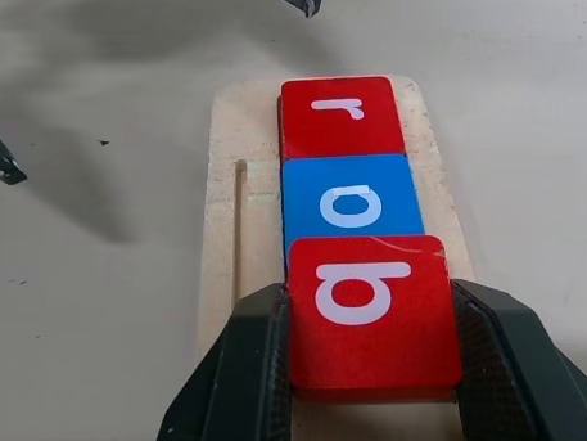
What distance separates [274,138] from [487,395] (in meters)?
0.089

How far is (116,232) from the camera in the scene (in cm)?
12.9

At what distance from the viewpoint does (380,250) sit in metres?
0.097

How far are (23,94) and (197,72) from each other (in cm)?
5.3

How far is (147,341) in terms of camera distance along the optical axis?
111 millimetres

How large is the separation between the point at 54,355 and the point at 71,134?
69 mm

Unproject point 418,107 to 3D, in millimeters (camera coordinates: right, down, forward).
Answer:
(35, -32, 143)

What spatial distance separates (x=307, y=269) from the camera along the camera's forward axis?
0.096 metres

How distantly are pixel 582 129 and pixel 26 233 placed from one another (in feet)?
0.504

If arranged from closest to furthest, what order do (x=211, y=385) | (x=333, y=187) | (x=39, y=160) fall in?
1. (x=211, y=385)
2. (x=333, y=187)
3. (x=39, y=160)

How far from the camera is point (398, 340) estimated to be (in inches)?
3.37

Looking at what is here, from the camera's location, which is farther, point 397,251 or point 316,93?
point 316,93

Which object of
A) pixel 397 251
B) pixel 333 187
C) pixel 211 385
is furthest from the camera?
pixel 333 187

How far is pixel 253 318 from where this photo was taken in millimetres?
79

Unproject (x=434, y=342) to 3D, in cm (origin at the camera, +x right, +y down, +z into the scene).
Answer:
(2.4, 2.1, 8.5)

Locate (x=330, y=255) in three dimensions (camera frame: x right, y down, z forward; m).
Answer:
(0.007, 0.007, 0.097)

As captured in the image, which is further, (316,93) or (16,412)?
(316,93)

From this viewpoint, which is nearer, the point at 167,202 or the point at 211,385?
the point at 211,385

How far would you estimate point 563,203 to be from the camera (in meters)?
0.127

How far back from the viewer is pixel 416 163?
130 mm

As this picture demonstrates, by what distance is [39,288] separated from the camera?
0.120 m

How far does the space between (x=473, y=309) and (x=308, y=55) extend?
4.50 inches

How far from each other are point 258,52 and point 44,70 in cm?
6.9
